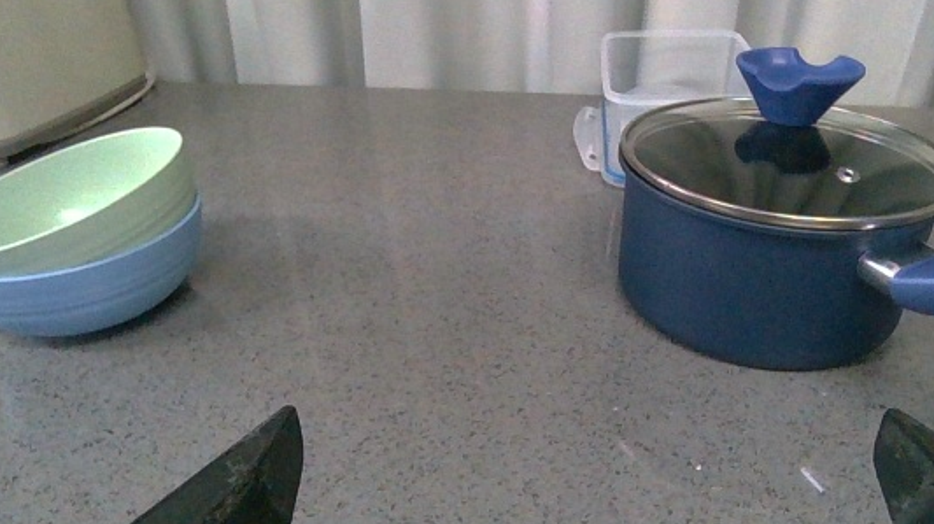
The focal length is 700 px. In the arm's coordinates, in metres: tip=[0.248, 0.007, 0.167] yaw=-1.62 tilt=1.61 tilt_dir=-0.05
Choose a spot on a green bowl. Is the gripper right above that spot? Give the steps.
Green bowl: at (93, 181)
Spot straight below the gripper: below the picture
Gap right in the picture ≈ -0.278 m
Gap up in the picture ≈ 0.330 m
Picture right, in the arm's axes = (cos(yaw), sin(yaw)) = (cos(-1.62), sin(-1.62)) = (-0.049, -0.999)
Picture up, in the arm's axes = (-sin(yaw), cos(yaw)) = (0.999, -0.049)
Move = gap right × picture right + gap up × picture up = -0.278 × (-0.049, -0.999) + 0.330 × (0.999, -0.049) = (0.343, 0.262) m
New position = tip + move = (0.248, 0.007) + (0.343, 0.262) = (0.591, 0.269) m
Distance to move = √(0.343² + 0.262²) = 0.432 m
Lined up (within 0.02 m)? 0.432 ≥ 0.02, so no
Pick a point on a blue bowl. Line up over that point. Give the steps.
Blue bowl: at (102, 295)
Spot straight below the gripper: below the picture
Gap right in the picture ≈ -0.221 m
Gap up in the picture ≈ 0.223 m
Picture right, in the arm's axes = (cos(yaw), sin(yaw)) = (cos(-1.62), sin(-1.62)) = (-0.049, -0.999)
Picture up, in the arm's axes = (-sin(yaw), cos(yaw)) = (0.999, -0.049)
Move = gap right × picture right + gap up × picture up = -0.221 × (-0.049, -0.999) + 0.223 × (0.999, -0.049) = (0.234, 0.210) m
New position = tip + move = (0.248, 0.007) + (0.234, 0.210) = (0.482, 0.217) m
Distance to move = √(0.234² + 0.210²) = 0.314 m
Already lined up (within 0.02 m)? 0.314 ≥ 0.02, so no
